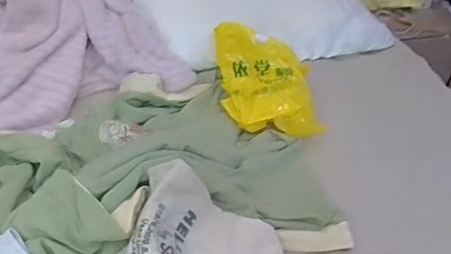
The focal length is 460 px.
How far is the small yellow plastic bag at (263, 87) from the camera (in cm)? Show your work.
Endpoints: (246, 25), (246, 131)
True size ~ 22.4 cm
Size in pixels = 131 - 25 = 106 px
Distance from the camera = focal length * true size / size in pixels = 460 * 22.4 / 106 = 97.2 cm
